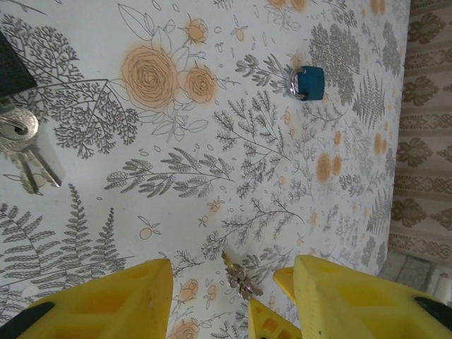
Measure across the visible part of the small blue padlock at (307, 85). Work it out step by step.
True span ≈ 3.6 cm
Edge pixels: (307, 66), (307, 100)
Span in pixels = 100 − 66 = 34 px
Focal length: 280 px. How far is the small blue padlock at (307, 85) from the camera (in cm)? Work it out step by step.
Depth = focal length × true span / span in pixels = 280 × 3.6 / 34 = 29.6 cm
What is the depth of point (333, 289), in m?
0.068
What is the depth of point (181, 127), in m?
0.200
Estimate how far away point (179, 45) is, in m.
0.194
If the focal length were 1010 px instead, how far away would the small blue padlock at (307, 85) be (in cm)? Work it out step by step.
Depth = focal length × true span / span in pixels = 1010 × 3.6 / 34 = 106.9 cm
